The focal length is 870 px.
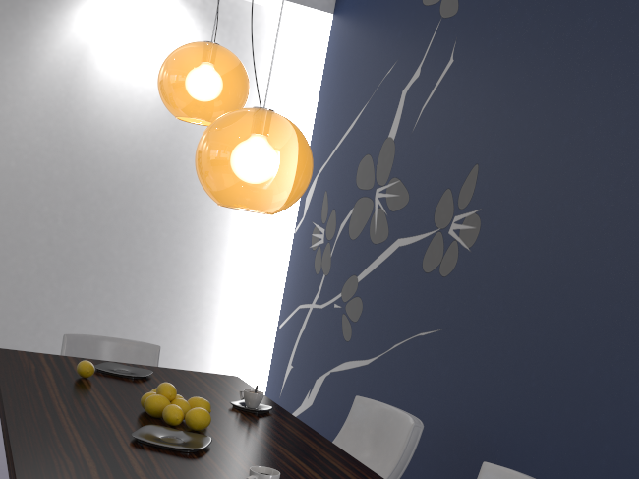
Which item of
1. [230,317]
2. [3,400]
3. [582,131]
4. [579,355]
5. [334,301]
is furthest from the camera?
[230,317]

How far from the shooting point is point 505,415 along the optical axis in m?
3.79

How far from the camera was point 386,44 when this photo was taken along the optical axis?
5.57 meters

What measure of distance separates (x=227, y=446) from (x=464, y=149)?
230 centimetres

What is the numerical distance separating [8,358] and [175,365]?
9.93 ft

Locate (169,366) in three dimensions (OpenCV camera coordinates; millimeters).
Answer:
(-1126, 952, 6515)

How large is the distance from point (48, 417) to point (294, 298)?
3.65m

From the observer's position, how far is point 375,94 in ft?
18.4

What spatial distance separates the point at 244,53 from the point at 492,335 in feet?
11.4

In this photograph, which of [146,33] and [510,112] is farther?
[146,33]

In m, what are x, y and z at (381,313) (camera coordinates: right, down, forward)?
(0.36, 0.42, 5.00)

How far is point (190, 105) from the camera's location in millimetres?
3266

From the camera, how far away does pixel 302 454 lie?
2826mm

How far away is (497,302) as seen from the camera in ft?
13.1

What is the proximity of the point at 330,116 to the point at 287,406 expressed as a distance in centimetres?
207

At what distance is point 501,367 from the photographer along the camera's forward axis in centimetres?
387

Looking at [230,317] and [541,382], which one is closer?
[541,382]

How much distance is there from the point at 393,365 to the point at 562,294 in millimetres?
1406

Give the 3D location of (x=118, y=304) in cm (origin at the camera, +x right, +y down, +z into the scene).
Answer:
(-147, 47, 635)

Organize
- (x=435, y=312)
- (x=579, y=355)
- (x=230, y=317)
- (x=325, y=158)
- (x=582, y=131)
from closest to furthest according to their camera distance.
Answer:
(x=579, y=355) < (x=582, y=131) < (x=435, y=312) < (x=325, y=158) < (x=230, y=317)

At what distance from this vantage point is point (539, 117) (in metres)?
3.94

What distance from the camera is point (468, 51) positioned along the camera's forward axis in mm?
4616

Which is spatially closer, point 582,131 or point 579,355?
point 579,355
